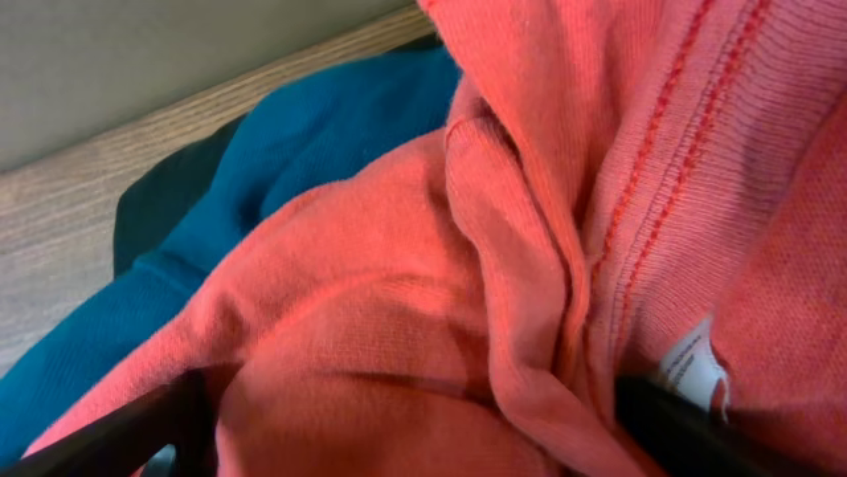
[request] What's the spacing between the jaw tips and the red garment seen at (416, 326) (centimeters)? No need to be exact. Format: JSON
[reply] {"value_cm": 2}
